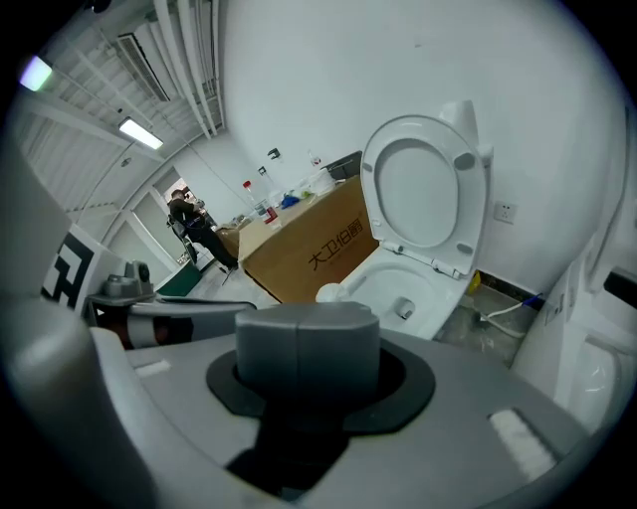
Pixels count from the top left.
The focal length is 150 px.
Find a bowl and give the pixel. [414, 283]
